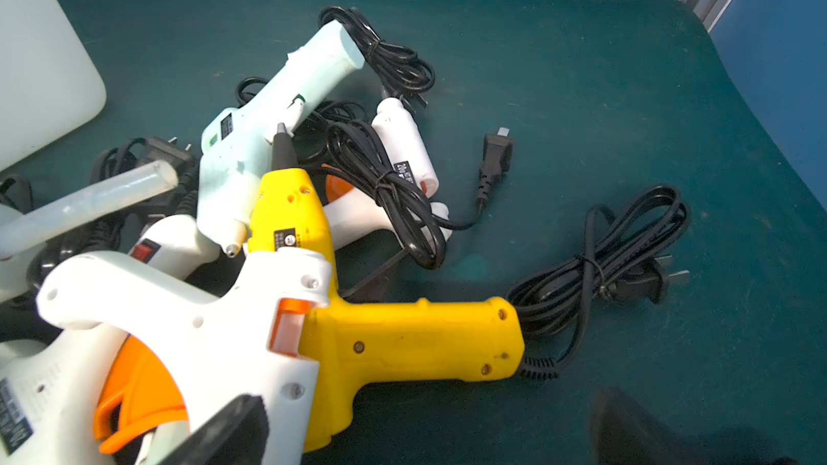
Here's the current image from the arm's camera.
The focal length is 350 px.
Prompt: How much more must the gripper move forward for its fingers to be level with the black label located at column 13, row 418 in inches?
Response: Roughly 0.6 inches

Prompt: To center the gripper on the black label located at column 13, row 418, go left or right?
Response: Left

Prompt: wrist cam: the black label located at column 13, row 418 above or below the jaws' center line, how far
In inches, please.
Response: Down by 0.9 inches

